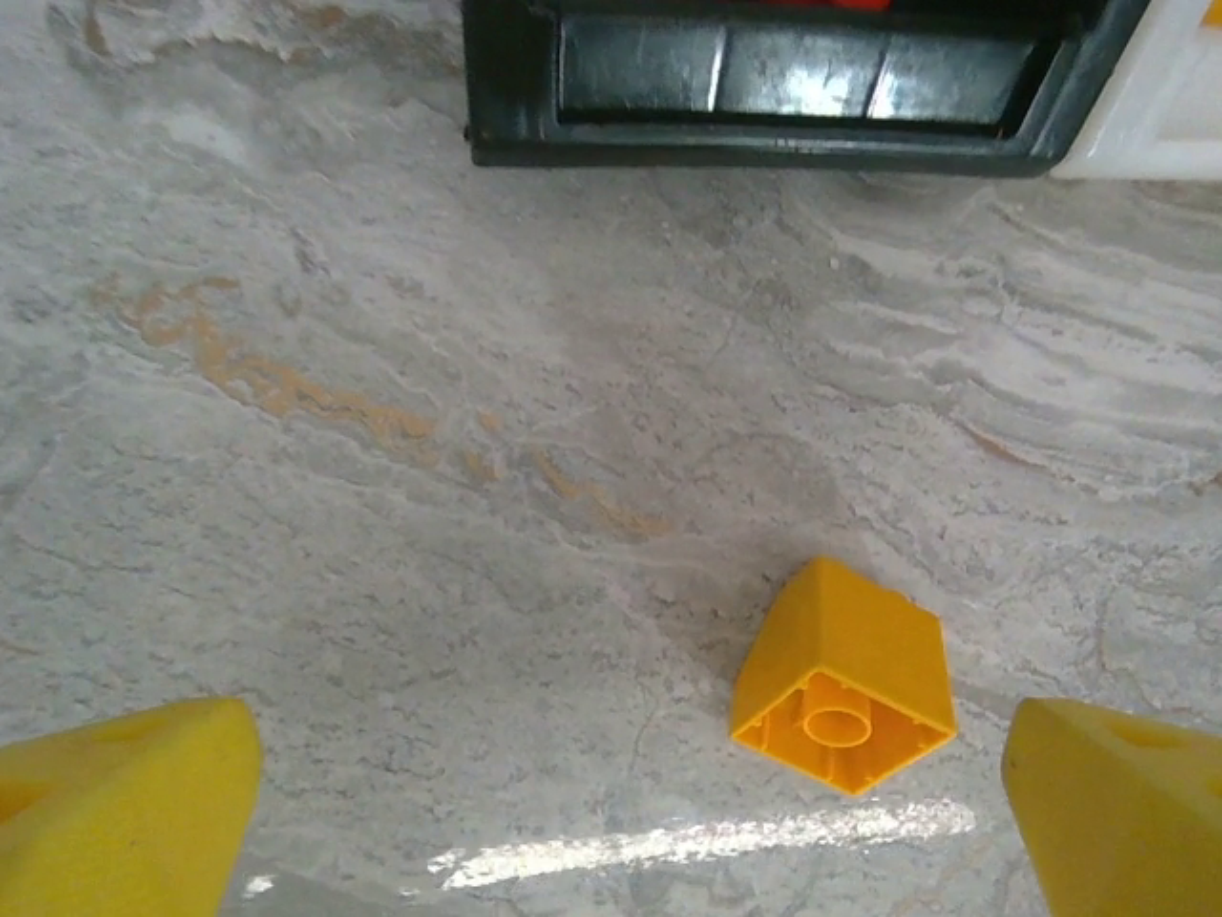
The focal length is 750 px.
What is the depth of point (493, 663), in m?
0.155
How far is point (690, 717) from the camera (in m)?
0.161
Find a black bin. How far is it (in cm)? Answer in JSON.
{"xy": [766, 144], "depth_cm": 13.8}
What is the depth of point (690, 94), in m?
0.132
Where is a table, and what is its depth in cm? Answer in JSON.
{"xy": [382, 478], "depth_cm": 15.4}
